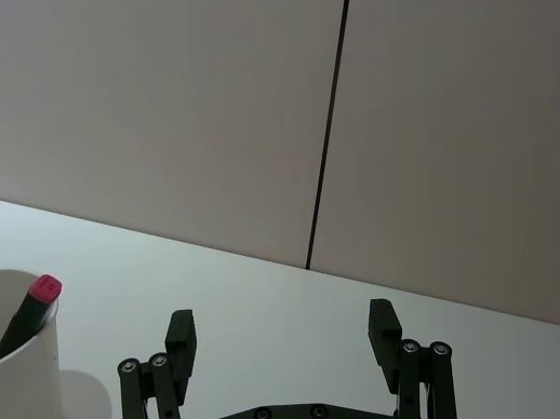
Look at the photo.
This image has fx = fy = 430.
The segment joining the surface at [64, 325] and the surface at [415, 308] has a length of 13.0 inches.
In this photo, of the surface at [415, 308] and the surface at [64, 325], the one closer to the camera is the surface at [64, 325].
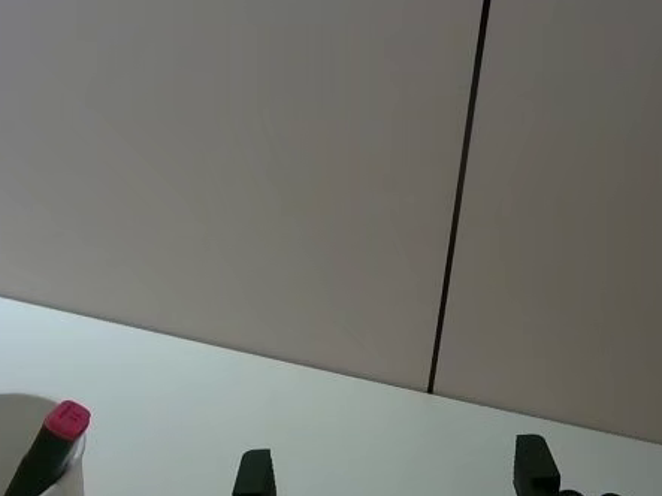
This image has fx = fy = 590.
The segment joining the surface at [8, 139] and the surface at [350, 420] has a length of 13.6 inches.
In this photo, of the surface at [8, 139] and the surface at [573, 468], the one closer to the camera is the surface at [573, 468].
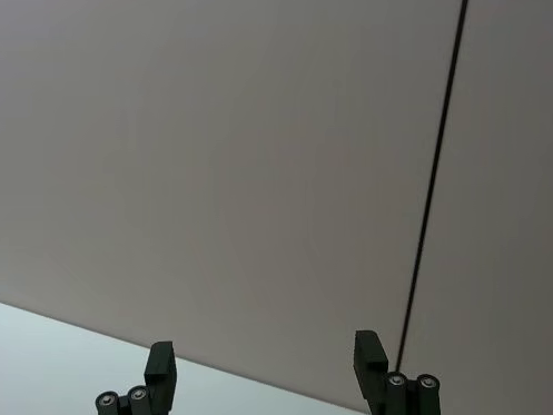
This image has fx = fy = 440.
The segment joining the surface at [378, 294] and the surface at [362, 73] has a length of 7.2 inches.
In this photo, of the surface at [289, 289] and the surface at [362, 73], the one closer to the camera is the surface at [362, 73].
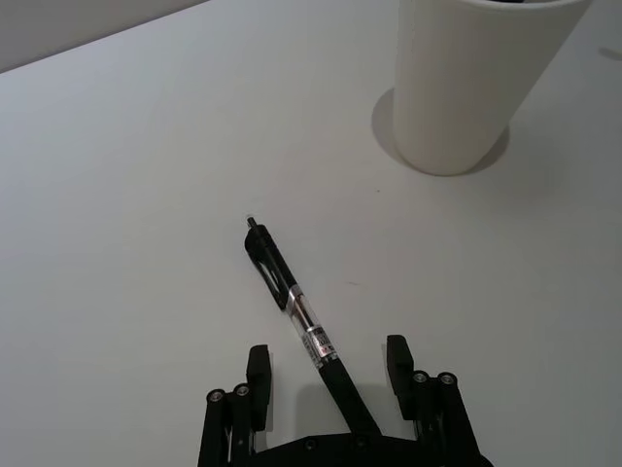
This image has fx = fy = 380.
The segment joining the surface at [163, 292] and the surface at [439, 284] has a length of 5.5 inches.
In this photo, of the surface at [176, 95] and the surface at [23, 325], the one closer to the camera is the surface at [23, 325].
